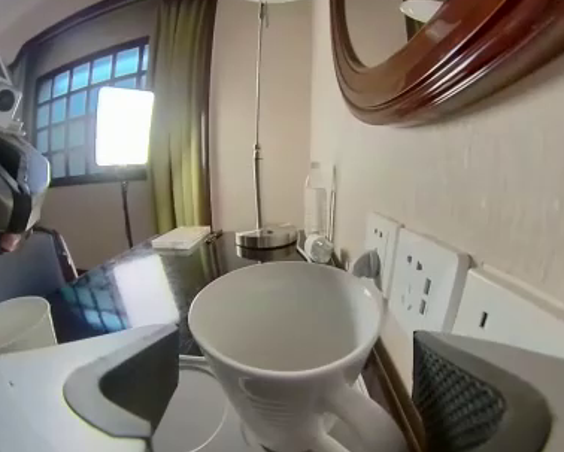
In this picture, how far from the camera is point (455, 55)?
8.4 cm
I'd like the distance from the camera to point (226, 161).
126.1 cm
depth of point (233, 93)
117.4 cm
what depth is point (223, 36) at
110.3 cm
